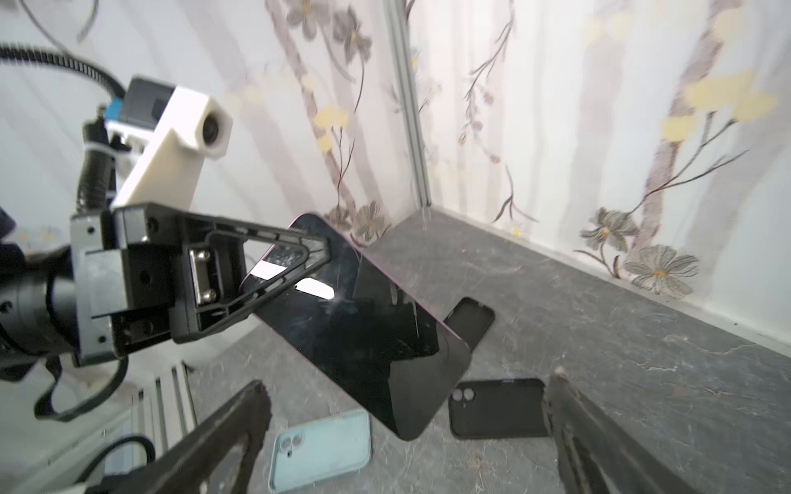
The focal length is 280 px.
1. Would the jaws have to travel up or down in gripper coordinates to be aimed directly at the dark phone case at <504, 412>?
down
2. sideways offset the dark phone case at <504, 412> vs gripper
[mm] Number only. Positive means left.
-149
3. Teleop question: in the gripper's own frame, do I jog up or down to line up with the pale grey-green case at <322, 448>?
down
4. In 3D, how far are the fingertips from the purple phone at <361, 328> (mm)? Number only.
90
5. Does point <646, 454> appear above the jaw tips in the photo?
no
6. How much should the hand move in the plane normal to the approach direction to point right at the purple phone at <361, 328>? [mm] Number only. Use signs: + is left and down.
(27, 43)
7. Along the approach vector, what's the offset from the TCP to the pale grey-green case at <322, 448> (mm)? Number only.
183
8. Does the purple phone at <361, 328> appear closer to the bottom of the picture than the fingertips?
no
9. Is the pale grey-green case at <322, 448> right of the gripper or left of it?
left
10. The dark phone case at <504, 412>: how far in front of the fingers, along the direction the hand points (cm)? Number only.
19.9
